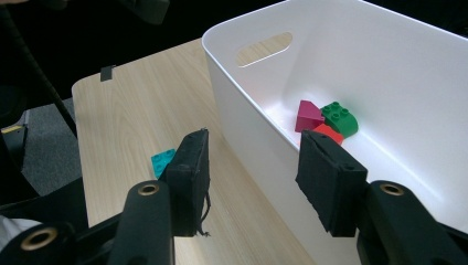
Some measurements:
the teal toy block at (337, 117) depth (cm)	30.7
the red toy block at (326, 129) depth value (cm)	29.0
